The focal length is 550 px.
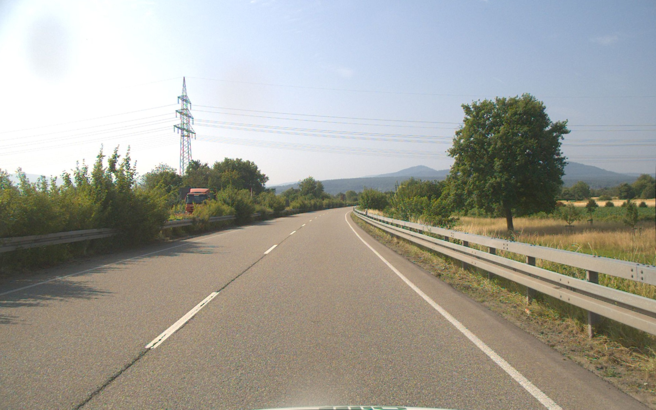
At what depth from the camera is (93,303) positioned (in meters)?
8.80

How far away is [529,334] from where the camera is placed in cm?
672

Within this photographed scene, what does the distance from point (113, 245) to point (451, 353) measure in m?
15.4

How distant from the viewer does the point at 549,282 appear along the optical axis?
729 centimetres

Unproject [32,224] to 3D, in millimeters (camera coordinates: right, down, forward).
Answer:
(-7104, 527, 13026)

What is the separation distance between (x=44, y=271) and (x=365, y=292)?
867 cm

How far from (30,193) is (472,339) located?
38.3 ft

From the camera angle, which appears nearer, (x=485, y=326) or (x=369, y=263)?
(x=485, y=326)

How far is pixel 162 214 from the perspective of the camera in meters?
21.7

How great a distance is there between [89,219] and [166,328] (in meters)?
10.8

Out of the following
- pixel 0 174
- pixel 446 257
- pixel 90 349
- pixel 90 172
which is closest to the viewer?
pixel 90 349

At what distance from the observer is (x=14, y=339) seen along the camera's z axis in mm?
6408

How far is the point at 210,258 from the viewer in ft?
54.8

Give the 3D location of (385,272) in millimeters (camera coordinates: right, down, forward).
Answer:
(1247, 1603, 13089)

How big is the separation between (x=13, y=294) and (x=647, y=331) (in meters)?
9.79

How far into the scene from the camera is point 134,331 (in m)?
6.82

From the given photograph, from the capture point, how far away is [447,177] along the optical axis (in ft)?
228

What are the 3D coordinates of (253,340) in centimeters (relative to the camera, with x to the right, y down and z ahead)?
(-93, 152, 637)

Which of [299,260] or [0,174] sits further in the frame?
[299,260]

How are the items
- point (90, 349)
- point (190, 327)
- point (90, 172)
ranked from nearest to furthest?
1. point (90, 349)
2. point (190, 327)
3. point (90, 172)

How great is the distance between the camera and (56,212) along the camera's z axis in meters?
14.1

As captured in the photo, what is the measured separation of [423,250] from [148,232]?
33.3 feet

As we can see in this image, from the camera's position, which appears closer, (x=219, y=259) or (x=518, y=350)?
(x=518, y=350)
